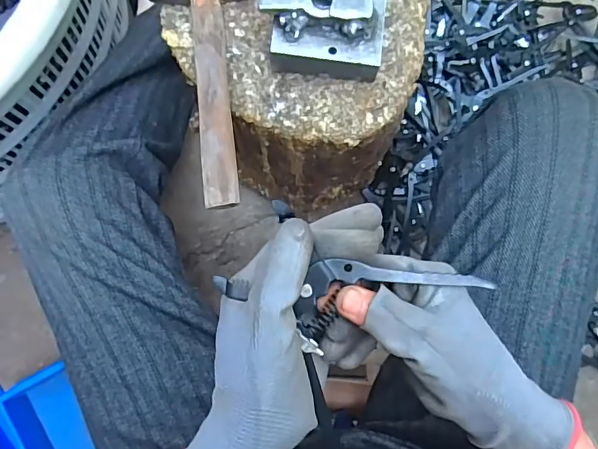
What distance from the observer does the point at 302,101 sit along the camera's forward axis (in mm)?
436

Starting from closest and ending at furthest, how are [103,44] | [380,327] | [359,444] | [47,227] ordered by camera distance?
1. [380,327]
2. [359,444]
3. [47,227]
4. [103,44]

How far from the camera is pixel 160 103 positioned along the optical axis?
0.60 meters

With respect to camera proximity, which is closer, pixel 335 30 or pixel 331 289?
pixel 331 289

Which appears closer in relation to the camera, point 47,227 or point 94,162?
point 47,227

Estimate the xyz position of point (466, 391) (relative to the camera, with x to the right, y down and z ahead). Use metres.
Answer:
(0.087, 0.086, 0.242)

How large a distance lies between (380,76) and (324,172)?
152 mm

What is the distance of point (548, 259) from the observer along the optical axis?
0.35 meters

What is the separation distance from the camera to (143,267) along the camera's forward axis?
0.44m

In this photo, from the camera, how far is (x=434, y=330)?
0.24m

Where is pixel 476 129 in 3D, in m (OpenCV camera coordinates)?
(0.143, -0.077, 0.388)

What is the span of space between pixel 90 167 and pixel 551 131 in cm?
39.0

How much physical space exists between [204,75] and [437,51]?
41.4cm

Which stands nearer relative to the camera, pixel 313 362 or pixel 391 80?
pixel 313 362

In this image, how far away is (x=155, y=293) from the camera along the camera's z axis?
1.409ft

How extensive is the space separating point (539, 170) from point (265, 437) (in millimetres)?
266

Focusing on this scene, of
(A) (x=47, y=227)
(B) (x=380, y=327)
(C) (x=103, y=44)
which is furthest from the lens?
(C) (x=103, y=44)

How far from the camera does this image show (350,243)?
0.829 feet

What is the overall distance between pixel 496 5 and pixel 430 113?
185 millimetres

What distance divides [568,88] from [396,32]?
16.3 centimetres

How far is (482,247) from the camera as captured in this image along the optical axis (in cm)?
36.8

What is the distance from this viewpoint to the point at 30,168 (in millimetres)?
431

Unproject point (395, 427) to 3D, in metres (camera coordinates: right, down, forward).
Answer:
(0.080, 0.167, 0.388)
